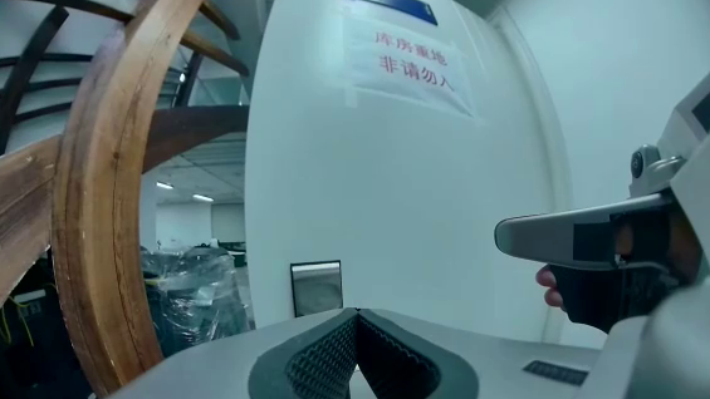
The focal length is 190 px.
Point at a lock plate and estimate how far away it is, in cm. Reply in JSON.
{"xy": [318, 287], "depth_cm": 24.5}
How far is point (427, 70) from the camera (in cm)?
32.6
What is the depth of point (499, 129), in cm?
38.8
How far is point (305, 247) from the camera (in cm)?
24.8
